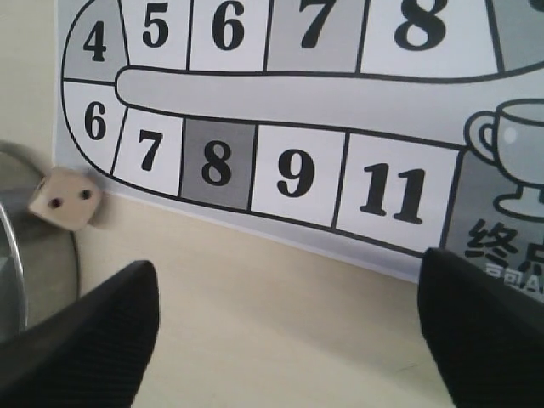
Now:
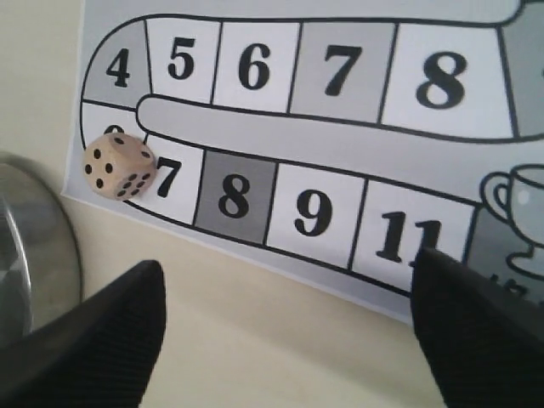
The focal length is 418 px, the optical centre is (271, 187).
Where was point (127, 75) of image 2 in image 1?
[104, 48]
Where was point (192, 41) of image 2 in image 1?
[165, 5]
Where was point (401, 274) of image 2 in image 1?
[386, 227]
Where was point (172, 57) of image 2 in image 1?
[147, 24]
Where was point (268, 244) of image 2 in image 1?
[252, 209]
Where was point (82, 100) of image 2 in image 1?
[63, 79]
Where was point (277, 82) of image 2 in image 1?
[252, 40]
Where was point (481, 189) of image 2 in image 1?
[466, 132]
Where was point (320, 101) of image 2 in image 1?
[296, 55]
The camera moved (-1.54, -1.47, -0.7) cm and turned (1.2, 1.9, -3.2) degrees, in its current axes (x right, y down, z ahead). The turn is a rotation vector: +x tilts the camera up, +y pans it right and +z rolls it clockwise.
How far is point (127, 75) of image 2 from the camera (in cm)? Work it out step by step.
Same point in image 1: (104, 48)
Lens distortion: small
Without the rotation = (104, 48) rotated by (-1.2, -1.9, 3.2) degrees = (97, 46)
Parallax in x = 97 − 127 = -30 px
Pixels from centre = 97 − 271 = -174 px
Depth = (focal length × move right − pixels from centre × move ahead) ÷ parallax = (418 × (-1.54) − (-174) × (-0.7)) ÷ (-30) = (-643.72 − 121.8) ÷ (-30) = -765.52 ÷ (-30) = 25.5 cm
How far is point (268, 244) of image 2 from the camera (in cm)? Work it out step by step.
Same point in image 1: (252, 209)
Lens distortion: small
Without the rotation = (252, 209) rotated by (-1.2, -1.9, 3.2) degrees = (237, 216)
Parallax in x = 237 − 268 = -31 px
Pixels from centre = 237 − 271 = -34 px
Depth = (focal length × move right − pixels from centre × move ahead) ÷ parallax = (418 × (-1.54) − (-34) × (-0.7)) ÷ (-31) = (-643.72 − 23.8) ÷ (-31) = -667.52 ÷ (-31) = 21.5 cm
